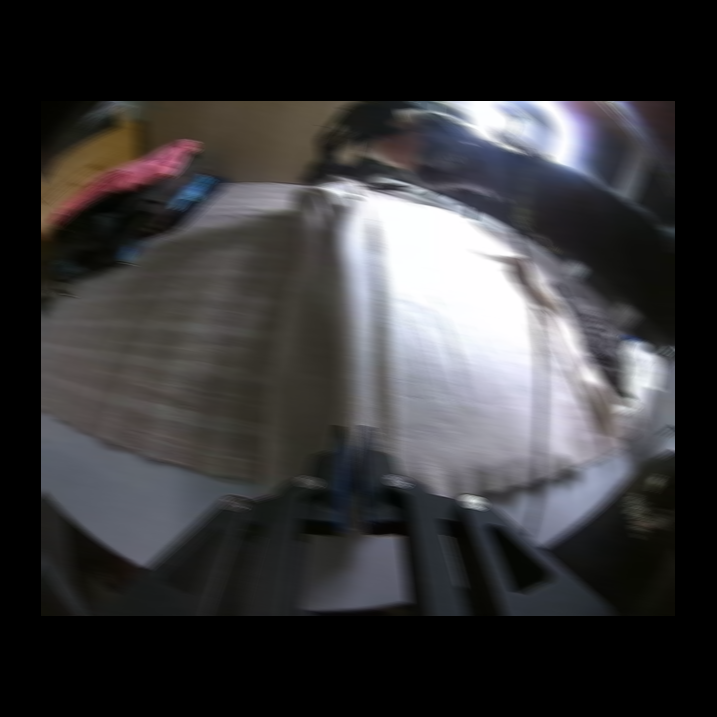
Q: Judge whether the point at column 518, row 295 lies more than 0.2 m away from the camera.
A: Yes
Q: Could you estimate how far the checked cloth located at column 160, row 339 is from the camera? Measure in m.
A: 0.161 m
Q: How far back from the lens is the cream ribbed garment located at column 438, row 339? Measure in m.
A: 0.222 m
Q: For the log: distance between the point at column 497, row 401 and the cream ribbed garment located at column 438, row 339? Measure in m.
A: 0.083 m
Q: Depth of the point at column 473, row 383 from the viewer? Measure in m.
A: 0.202 m
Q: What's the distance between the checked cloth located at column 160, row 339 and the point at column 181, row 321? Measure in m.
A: 0.026 m
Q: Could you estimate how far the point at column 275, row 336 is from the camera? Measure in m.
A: 0.187 m
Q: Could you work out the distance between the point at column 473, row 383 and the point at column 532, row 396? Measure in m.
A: 0.089 m
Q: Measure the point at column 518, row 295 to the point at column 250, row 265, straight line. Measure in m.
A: 0.395 m
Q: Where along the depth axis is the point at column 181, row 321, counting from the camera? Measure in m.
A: 0.175 m
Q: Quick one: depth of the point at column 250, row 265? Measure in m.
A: 0.230 m
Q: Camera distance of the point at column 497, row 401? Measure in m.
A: 0.198 m
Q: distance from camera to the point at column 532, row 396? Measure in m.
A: 0.213 m
